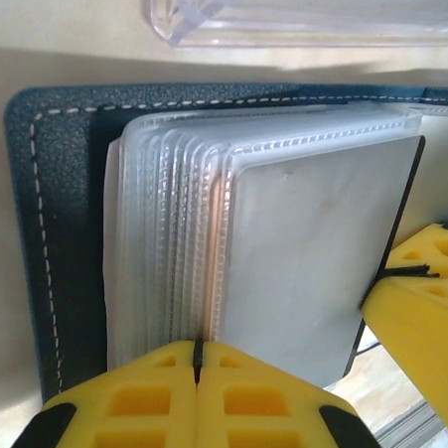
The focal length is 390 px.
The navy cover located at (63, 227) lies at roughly 73 mm from the camera.
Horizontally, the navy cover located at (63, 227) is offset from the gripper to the left.
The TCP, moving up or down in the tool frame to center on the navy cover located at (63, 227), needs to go 39 mm up.
